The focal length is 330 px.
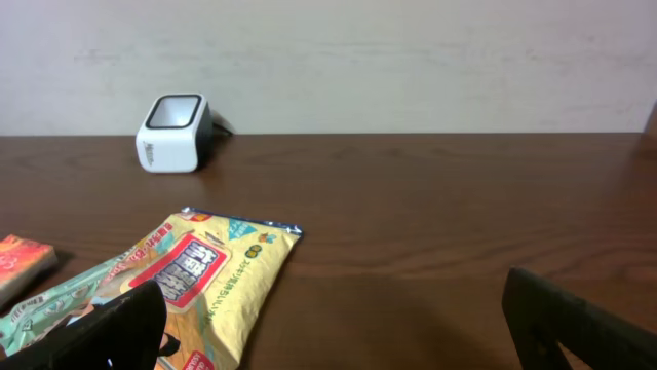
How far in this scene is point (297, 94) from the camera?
1.898 ft

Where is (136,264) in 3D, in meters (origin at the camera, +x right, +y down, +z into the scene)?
(-0.144, 0.061, 0.251)

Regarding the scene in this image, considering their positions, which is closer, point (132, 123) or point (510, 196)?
point (510, 196)

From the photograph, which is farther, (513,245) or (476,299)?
(513,245)

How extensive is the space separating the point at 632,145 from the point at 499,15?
12.38 inches

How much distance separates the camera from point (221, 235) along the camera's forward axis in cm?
31.4

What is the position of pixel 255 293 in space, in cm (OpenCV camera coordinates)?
(-5.8, 9.0, 27.3)

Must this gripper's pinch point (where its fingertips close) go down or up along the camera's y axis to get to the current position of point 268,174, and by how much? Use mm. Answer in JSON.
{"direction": "up", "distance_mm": 49}

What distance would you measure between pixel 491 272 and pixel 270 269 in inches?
8.19

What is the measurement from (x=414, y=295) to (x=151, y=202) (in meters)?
0.341

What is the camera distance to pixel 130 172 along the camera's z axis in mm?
501

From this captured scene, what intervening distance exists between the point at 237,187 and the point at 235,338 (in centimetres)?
25.1

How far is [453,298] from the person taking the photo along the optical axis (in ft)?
0.958

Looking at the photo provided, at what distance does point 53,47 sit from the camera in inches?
21.57

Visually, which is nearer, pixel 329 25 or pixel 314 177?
pixel 314 177

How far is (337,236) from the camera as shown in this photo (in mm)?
366

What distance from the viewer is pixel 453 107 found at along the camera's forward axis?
0.586m

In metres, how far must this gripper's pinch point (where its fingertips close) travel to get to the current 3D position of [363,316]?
0.201

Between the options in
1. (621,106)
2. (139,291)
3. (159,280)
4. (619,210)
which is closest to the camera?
(139,291)

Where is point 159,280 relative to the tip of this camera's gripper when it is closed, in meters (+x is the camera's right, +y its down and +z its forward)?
(-0.121, 0.036, 0.148)

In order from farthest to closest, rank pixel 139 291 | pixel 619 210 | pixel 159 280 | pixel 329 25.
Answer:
pixel 329 25 → pixel 619 210 → pixel 159 280 → pixel 139 291

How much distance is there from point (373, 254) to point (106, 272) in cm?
24.1

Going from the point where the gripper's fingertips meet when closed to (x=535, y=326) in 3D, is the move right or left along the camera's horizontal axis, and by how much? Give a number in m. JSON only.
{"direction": "right", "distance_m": 0.052}

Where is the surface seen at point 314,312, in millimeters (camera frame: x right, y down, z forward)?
(-9, 110, 282)

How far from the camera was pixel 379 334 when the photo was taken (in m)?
0.264

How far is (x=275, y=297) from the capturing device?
0.975 feet

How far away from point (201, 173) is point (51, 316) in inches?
10.69
